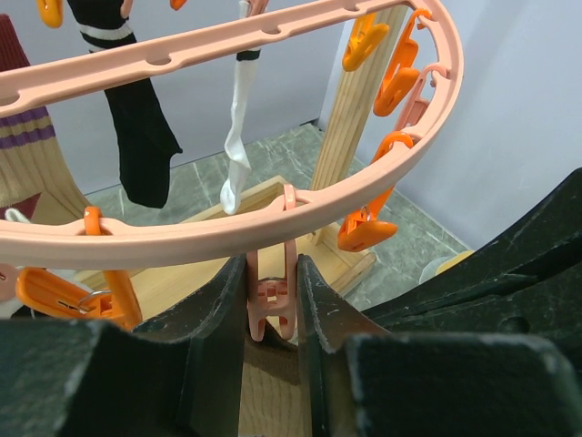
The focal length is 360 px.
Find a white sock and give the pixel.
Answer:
[238, 137]

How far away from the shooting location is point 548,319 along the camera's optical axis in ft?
0.333

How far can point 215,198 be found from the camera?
66.2 cm

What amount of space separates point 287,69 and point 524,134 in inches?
17.94

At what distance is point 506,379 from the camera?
0.031 meters

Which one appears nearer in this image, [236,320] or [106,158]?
[236,320]

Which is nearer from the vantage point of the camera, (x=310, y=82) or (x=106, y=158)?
(x=106, y=158)

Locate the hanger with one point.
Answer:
[227,232]

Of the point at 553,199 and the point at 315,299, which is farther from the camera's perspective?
the point at 553,199

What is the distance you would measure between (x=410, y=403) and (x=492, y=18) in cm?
69.1

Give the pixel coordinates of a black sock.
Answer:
(136, 137)

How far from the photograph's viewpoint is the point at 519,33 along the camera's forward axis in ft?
1.752

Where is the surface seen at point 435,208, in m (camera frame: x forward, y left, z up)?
(0.770, -0.315, 0.026)

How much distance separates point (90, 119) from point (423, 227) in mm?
623

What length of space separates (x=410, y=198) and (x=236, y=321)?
2.490 feet

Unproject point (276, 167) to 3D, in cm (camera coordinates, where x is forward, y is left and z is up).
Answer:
(75.2, 2.7, 11.3)

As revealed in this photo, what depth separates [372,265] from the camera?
57.1 centimetres

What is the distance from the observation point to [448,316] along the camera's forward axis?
0.402 ft

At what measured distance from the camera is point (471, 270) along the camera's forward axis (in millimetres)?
128

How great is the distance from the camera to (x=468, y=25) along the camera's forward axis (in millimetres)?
580
